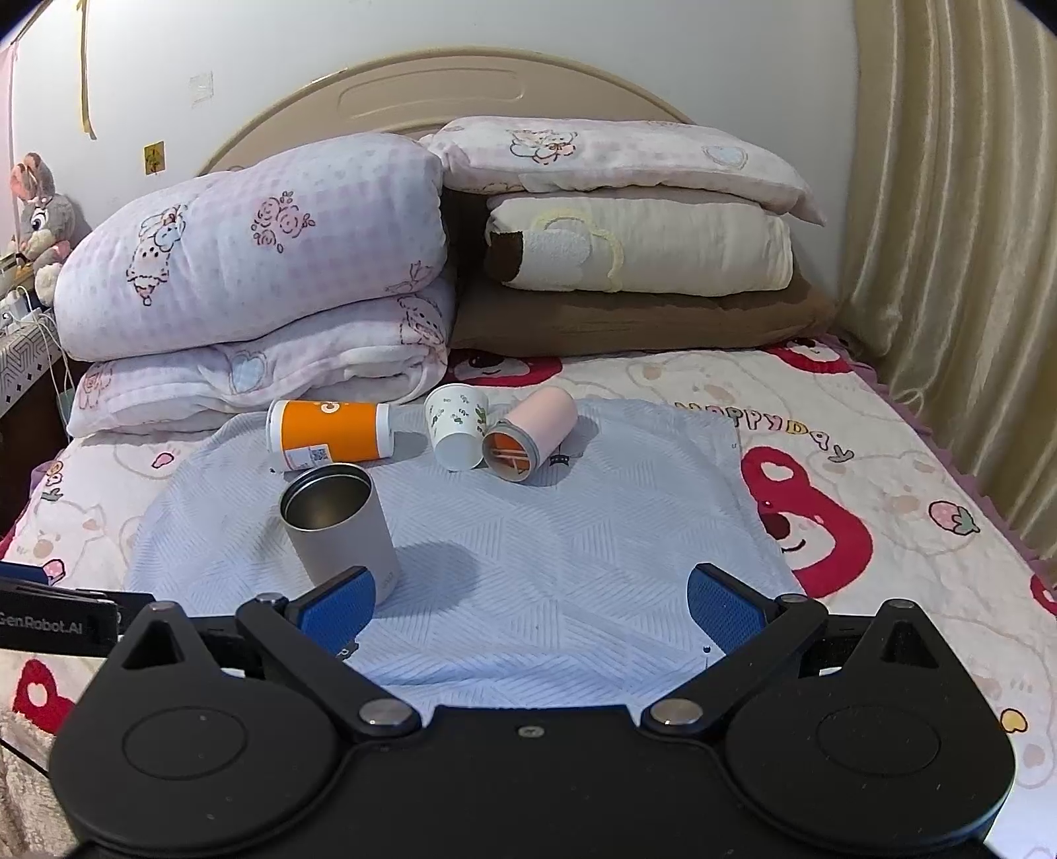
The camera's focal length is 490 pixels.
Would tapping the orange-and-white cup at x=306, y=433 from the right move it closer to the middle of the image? no
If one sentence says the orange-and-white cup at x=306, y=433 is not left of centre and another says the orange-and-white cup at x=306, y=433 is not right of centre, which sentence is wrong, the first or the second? the first
